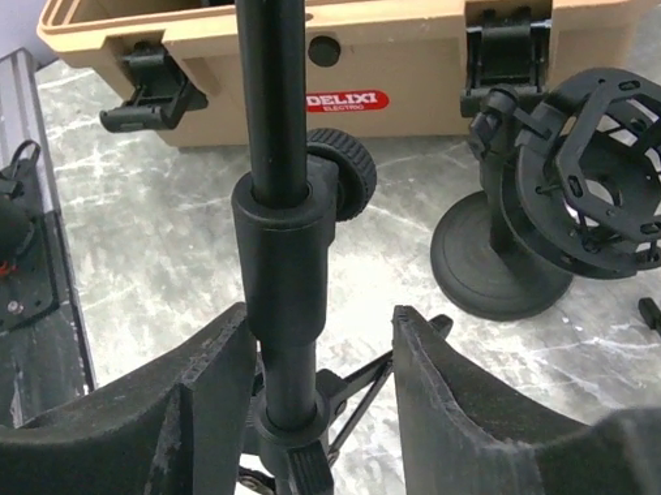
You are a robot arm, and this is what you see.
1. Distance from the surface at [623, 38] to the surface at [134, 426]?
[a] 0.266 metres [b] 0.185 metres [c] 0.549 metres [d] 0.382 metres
[d]
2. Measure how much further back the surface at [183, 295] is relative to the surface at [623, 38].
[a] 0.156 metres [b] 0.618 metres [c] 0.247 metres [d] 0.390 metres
[a]
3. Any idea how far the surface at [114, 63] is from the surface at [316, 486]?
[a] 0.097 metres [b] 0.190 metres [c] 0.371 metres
[c]
